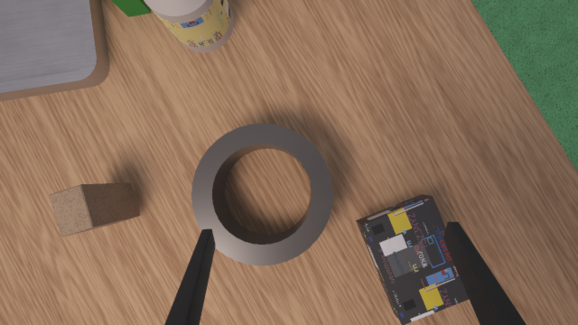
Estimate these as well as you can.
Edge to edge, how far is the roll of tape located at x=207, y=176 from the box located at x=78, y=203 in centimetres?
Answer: 6.1
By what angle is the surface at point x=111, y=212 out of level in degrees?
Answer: 90
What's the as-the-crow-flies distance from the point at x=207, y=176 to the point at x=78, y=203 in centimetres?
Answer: 8.9
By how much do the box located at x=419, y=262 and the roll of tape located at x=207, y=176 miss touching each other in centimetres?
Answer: 2.8
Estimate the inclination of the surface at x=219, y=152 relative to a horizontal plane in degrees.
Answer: 0
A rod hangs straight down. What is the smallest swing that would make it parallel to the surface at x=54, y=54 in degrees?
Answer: 90
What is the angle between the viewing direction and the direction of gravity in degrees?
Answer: 3
